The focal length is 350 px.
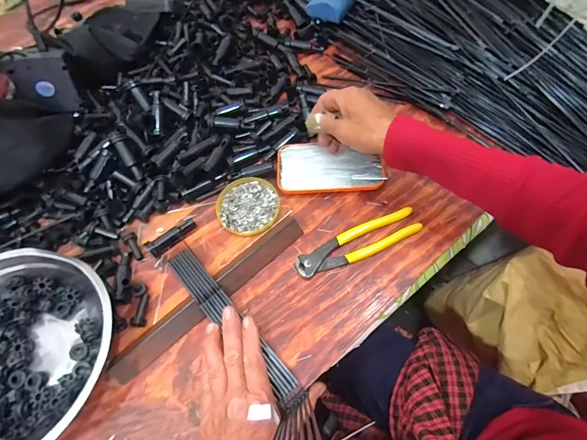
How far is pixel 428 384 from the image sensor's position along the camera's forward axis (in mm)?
465

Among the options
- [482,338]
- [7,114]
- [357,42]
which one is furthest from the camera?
[482,338]

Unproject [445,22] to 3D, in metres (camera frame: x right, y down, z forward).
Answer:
(0.238, -0.307, 0.530)

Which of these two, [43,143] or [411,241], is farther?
[43,143]

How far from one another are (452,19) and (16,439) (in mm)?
767

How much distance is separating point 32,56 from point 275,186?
0.367 meters

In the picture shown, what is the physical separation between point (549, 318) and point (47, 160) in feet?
2.935

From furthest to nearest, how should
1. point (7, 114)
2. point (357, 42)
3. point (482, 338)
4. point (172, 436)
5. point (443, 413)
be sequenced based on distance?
point (482, 338), point (357, 42), point (7, 114), point (443, 413), point (172, 436)

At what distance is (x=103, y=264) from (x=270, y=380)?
0.852 ft

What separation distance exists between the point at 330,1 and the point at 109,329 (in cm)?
56.9

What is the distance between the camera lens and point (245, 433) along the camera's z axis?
0.337 m

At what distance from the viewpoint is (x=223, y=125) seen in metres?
0.513

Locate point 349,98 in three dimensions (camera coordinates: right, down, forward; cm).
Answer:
(6.6, -14.2, 40.5)

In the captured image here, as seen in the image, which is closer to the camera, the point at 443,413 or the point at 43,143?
the point at 443,413

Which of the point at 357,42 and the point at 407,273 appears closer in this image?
the point at 407,273

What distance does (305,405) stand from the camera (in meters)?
0.371

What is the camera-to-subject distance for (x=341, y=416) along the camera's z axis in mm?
610

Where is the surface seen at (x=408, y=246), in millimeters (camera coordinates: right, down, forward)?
(148, 35, 440)

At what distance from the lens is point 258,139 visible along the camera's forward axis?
51.3 cm

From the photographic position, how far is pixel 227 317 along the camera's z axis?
1.296ft

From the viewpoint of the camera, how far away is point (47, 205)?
507 mm

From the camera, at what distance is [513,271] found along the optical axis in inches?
24.14

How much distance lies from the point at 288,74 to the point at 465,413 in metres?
0.574
